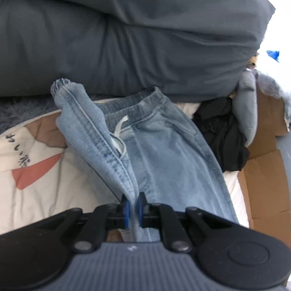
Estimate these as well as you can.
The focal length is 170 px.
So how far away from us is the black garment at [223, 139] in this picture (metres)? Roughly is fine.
0.45 m
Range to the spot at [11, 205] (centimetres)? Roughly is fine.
18 cm
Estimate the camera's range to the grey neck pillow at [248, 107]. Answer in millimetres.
431 mm
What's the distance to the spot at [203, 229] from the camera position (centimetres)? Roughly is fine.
7 cm
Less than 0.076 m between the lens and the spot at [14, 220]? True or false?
false
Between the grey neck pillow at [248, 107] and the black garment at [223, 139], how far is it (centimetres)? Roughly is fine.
13 cm
